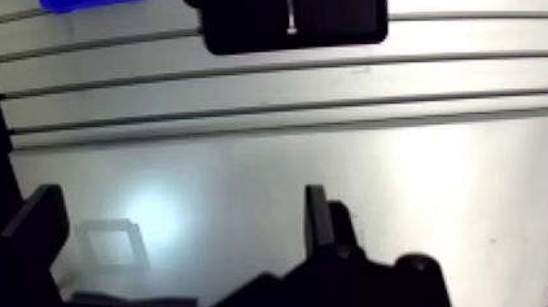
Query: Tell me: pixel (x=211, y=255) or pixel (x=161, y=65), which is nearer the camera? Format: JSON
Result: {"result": "pixel (x=161, y=65)"}
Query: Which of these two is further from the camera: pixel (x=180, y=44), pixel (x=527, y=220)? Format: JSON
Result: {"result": "pixel (x=527, y=220)"}
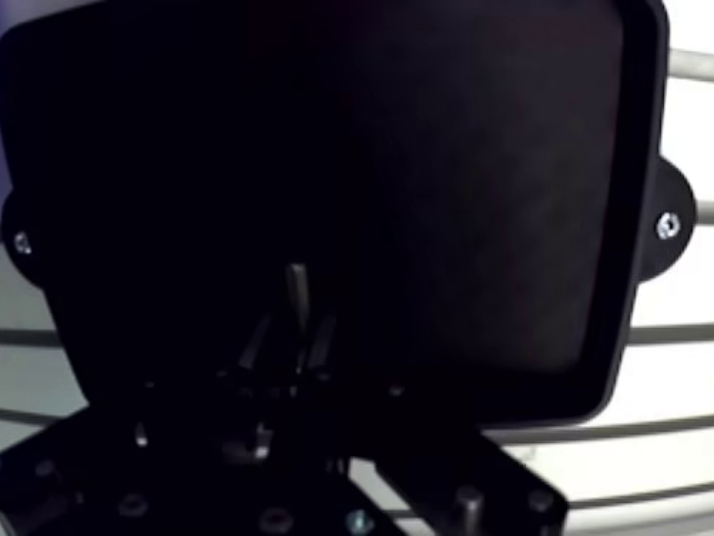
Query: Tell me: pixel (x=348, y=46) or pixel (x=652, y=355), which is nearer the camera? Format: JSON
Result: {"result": "pixel (x=348, y=46)"}
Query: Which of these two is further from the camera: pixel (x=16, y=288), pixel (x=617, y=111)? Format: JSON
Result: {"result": "pixel (x=16, y=288)"}
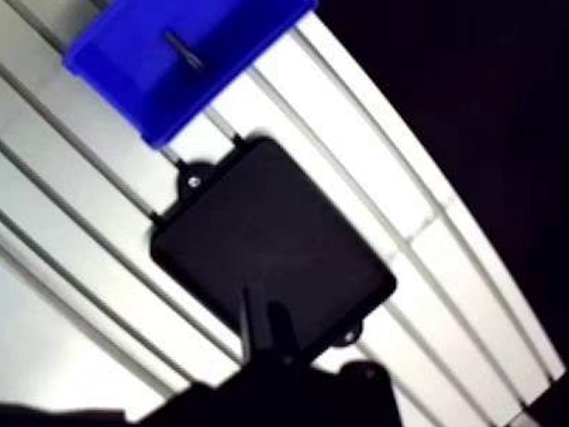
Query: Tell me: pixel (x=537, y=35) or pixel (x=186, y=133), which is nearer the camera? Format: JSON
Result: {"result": "pixel (x=186, y=133)"}
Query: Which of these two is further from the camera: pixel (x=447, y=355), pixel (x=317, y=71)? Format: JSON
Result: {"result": "pixel (x=447, y=355)"}
